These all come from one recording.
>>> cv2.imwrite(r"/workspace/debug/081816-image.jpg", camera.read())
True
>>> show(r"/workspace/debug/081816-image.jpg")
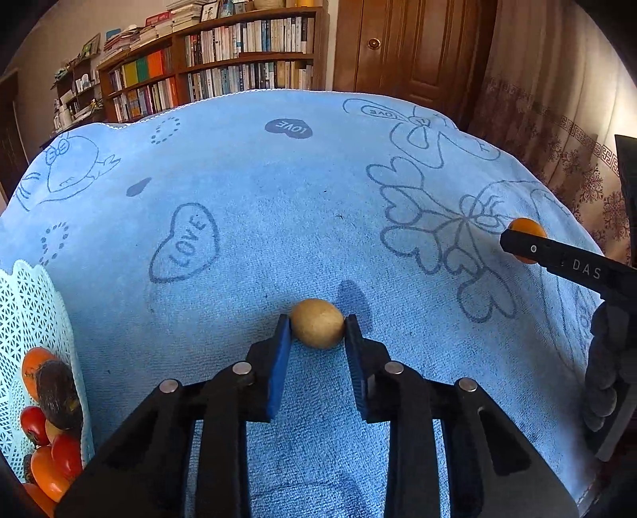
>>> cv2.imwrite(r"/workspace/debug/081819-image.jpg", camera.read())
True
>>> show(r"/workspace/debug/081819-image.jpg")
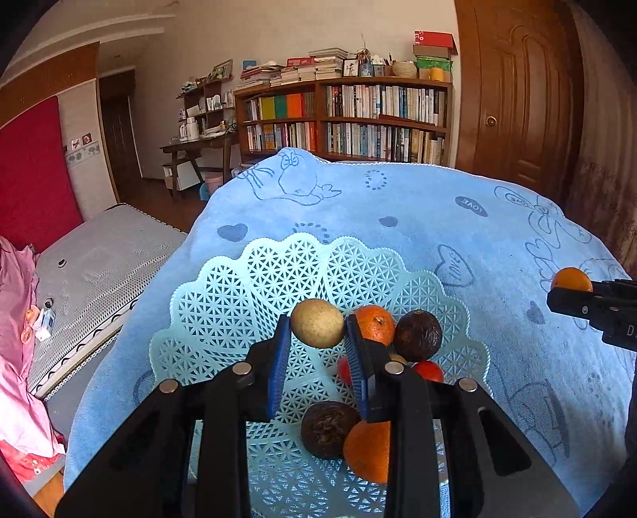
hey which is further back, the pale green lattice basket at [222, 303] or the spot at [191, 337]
The pale green lattice basket at [222, 303].
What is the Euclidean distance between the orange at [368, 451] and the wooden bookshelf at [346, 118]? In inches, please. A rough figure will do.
About 63 in.
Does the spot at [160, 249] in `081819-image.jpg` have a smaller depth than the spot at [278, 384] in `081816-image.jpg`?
No.
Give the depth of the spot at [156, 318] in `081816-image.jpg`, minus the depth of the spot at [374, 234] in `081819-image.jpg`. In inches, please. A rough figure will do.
-8 in.
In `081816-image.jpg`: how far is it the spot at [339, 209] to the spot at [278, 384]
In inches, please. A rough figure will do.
About 6 in.
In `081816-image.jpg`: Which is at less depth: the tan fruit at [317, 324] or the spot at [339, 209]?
The tan fruit at [317, 324].
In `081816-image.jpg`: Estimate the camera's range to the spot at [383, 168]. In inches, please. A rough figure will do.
About 10 in.
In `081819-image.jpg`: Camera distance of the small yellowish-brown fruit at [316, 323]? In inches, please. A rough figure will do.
About 4 in.
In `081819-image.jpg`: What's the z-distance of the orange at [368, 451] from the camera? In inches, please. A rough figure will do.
About 3 in.
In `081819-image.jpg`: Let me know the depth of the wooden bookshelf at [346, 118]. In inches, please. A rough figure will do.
About 53 in.
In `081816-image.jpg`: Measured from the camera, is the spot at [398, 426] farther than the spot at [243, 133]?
No.
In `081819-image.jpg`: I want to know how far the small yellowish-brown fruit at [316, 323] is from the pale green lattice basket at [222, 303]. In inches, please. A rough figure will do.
About 4 in.
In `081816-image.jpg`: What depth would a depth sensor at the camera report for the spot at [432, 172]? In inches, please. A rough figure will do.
About 10 in.
